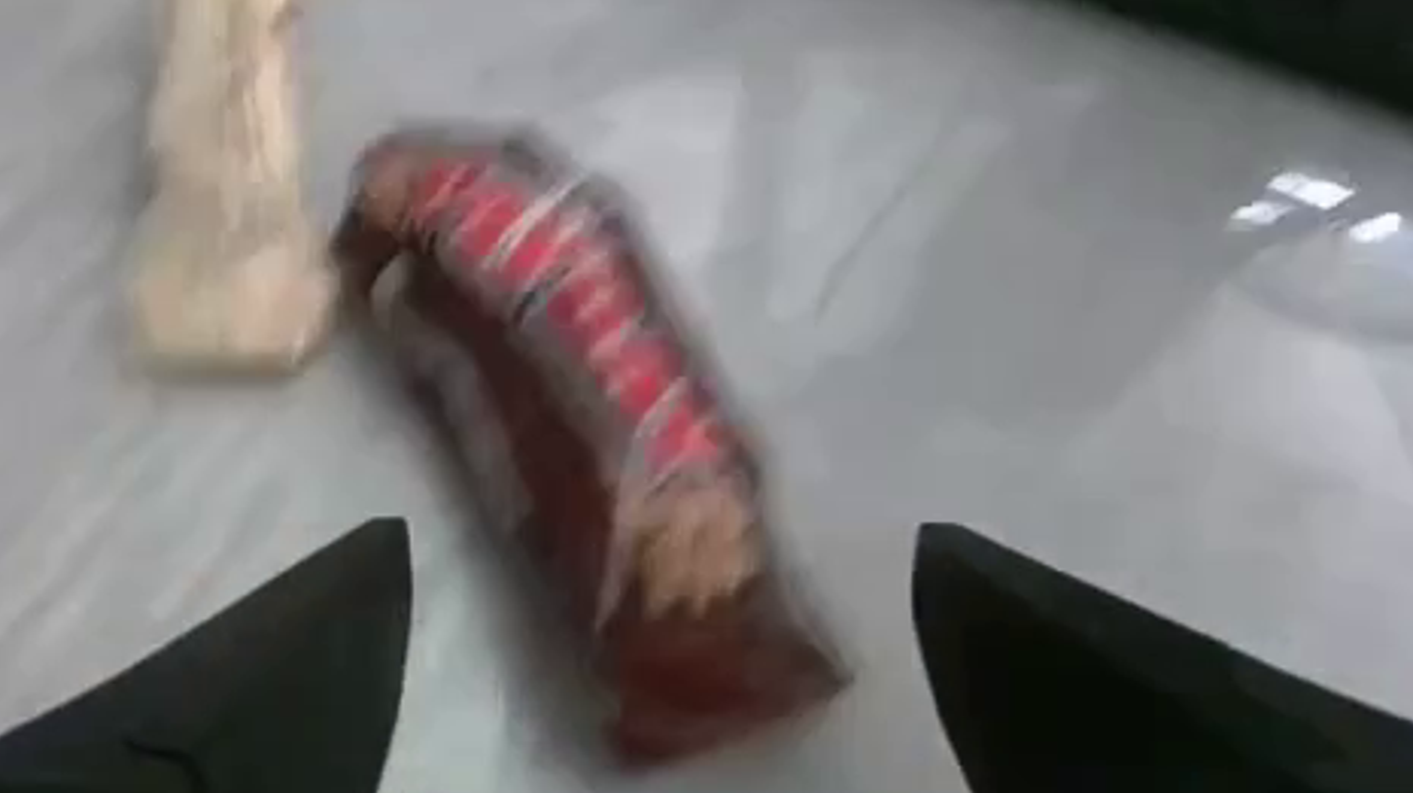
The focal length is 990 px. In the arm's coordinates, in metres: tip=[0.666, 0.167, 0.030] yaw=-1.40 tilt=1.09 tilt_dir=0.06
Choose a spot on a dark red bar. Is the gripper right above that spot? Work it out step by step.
Dark red bar: at (587, 481)
Going straight down, the gripper lands at: (664, 563)
Offset right in the image ~ -0.010 m
Offset up in the image ~ 0.006 m
Image right, in the arm's axes = (cos(yaw), sin(yaw)) = (cos(-1.40), sin(-1.40)) = (0.170, -0.985)
Image up, in the arm's axes = (-sin(yaw), cos(yaw)) = (0.985, 0.170)
Move = offset right * image right + offset up * image up = -0.010 * (0.170, -0.985) + 0.006 * (0.985, 0.170) = (0.004, 0.011) m
Goal = tip + move = (0.666, 0.167) + (0.004, 0.011) = (0.670, 0.178) m
Length of the move = sqrt(0.004**2 + 0.011**2) = 0.012 m
Lined up (within 0.02 m)? 0.012 < 0.02, so yes
